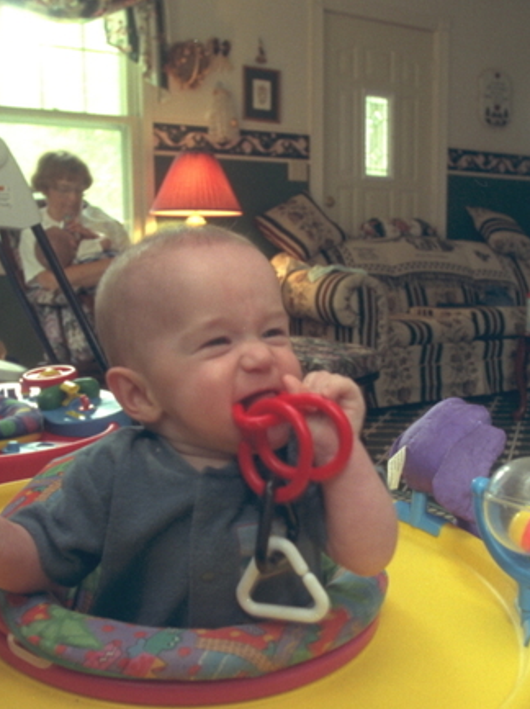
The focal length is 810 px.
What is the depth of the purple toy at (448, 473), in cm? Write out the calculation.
Edges: (452, 398), (476, 533)
True span: about 15.3 cm
Apparent span = sqrt((476 - 452)^2 + (533 - 398)^2) = 137 px
Distance from the camera = focal length * true span / apparent span = 810 * 15.3 / 137 = 90.5 cm
